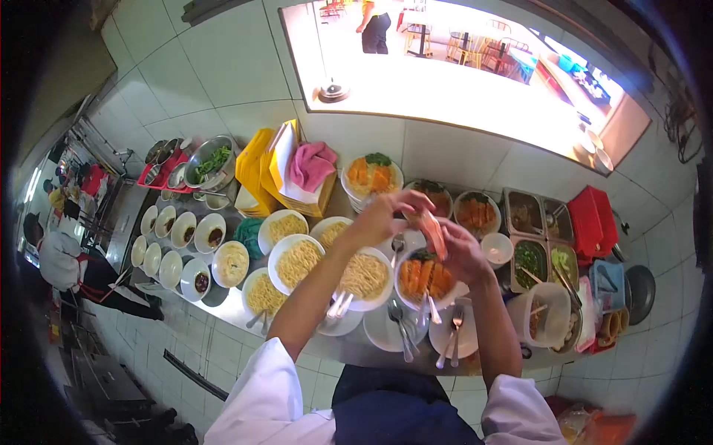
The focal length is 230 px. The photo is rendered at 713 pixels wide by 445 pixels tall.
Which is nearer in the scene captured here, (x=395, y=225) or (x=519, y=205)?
(x=395, y=225)

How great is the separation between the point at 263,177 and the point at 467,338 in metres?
0.70

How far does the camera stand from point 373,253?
2.000 feet

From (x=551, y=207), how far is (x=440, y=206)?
20.24 inches

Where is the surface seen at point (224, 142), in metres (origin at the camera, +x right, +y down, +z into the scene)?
(-0.497, -0.265, 0.683)

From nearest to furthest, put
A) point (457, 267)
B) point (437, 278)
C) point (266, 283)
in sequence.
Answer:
1. point (457, 267)
2. point (437, 278)
3. point (266, 283)

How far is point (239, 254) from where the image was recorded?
70.2 centimetres

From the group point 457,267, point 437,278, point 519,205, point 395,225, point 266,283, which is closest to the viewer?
point 395,225

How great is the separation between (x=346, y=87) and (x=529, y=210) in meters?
0.73

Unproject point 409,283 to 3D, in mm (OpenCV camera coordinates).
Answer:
(118, 169, 544)

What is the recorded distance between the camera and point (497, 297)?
0.36 metres

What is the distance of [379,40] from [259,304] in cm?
258.5

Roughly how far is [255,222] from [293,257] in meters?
0.23

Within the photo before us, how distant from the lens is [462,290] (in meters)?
0.54

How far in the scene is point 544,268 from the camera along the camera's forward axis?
54.2 centimetres

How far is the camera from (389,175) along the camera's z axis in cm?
64.3

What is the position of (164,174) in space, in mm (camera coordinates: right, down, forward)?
(-938, -199, 767)

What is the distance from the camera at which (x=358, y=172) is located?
2.079 ft

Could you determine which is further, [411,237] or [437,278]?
[411,237]

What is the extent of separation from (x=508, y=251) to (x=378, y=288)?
1.262ft

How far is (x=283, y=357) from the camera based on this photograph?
293mm

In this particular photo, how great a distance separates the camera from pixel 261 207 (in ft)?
2.14
